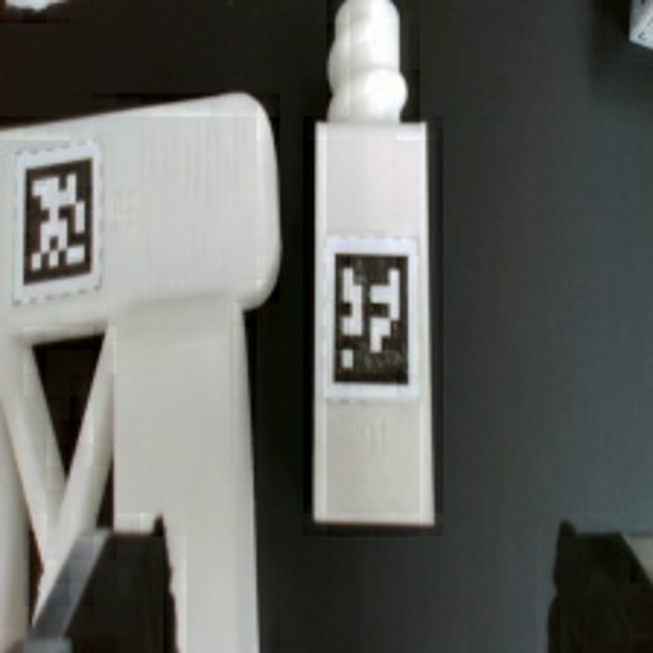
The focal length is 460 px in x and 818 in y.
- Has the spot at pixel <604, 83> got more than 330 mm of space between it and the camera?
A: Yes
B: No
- B
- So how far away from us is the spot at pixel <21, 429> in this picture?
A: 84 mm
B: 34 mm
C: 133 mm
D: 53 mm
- C
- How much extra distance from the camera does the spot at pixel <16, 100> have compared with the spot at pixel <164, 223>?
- 28 mm
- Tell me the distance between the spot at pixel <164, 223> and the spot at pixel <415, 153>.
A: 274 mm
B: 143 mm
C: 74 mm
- C
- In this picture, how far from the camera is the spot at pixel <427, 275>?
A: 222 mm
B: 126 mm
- B
